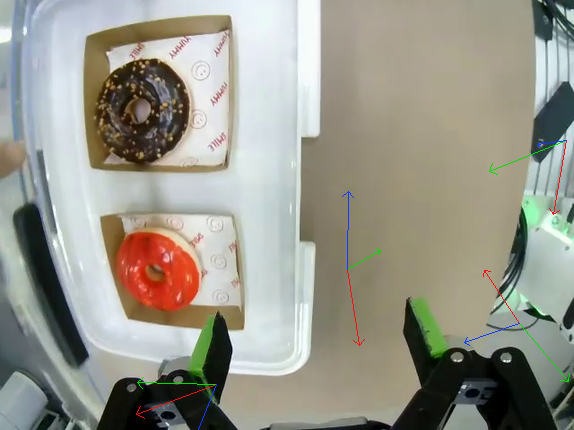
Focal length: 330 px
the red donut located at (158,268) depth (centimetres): 31.6
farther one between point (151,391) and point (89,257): point (89,257)
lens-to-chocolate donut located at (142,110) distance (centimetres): 25.9
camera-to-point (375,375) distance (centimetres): 40.2
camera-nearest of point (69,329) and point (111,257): point (69,329)
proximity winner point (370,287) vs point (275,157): point (275,157)
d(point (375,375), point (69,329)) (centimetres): 38.9
